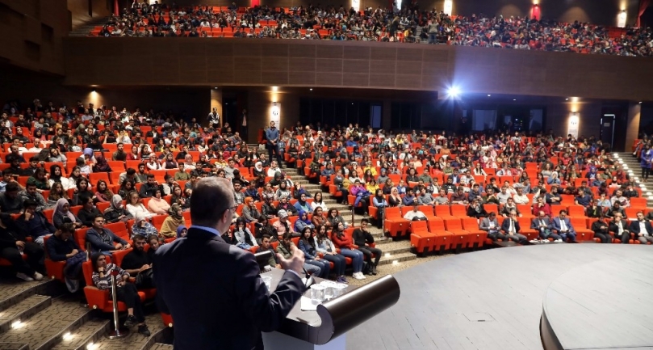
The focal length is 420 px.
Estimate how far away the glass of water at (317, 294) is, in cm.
155.2
